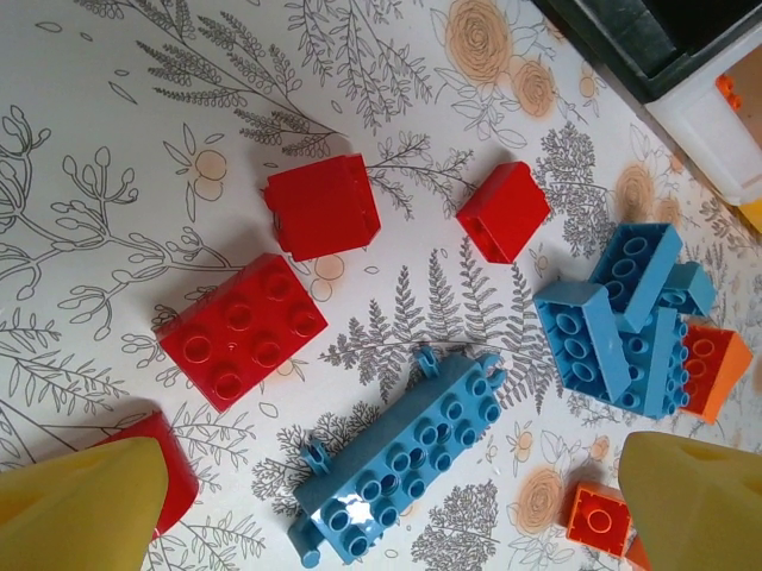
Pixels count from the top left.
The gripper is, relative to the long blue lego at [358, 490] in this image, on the right.
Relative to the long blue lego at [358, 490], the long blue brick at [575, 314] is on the right in the image.
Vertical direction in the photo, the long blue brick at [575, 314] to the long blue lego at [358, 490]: down.
